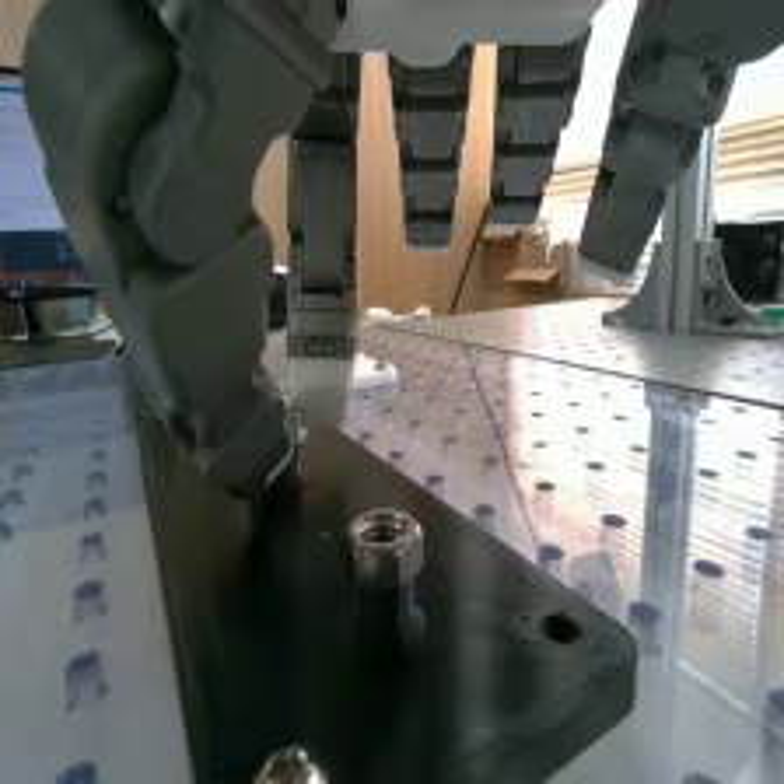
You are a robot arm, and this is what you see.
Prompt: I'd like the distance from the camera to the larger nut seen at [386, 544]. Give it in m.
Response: Somewhere near 0.078 metres.

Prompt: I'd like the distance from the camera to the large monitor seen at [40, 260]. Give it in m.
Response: Somewhere near 0.888 metres.

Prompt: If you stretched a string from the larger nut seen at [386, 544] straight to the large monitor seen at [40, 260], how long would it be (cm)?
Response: That's roughly 106.7 centimetres.

